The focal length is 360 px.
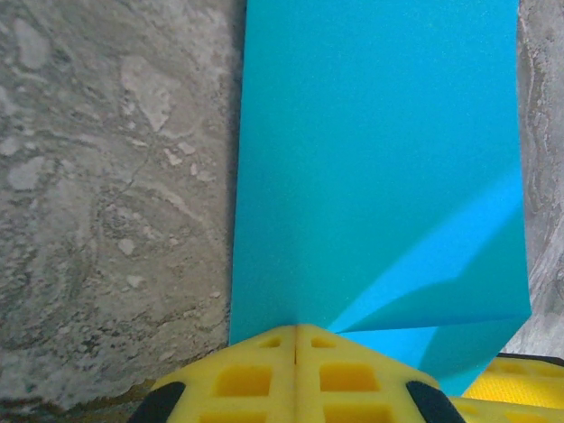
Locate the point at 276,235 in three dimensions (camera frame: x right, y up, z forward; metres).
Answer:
(-0.001, -0.005, 0.079)

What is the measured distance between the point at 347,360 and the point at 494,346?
0.070m

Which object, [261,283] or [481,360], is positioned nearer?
[261,283]

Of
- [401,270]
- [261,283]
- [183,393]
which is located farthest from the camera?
[401,270]

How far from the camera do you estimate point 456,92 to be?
0.095 m

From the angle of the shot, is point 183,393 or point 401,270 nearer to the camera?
point 183,393

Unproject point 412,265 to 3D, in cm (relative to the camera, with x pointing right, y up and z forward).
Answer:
(4.1, -1.7, 11.0)

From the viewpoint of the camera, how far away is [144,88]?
2.20 inches

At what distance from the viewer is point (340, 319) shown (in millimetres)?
100

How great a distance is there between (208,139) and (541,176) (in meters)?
0.173

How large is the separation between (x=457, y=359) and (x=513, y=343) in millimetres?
151

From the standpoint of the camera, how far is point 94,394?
0.065 m

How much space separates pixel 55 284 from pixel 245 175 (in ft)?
0.122

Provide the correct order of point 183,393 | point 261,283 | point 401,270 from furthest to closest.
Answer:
point 401,270 > point 261,283 > point 183,393

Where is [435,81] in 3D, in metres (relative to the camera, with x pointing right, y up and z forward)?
(0.039, 0.033, 0.089)

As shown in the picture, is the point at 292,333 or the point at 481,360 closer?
the point at 292,333

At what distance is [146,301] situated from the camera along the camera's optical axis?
2.61 inches

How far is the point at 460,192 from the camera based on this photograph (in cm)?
11.3

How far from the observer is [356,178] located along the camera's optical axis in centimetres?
8.7

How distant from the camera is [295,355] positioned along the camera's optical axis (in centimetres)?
7.2

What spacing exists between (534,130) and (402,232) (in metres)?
0.094

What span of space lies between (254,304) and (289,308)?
0.011m

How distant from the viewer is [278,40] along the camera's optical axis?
0.214 feet
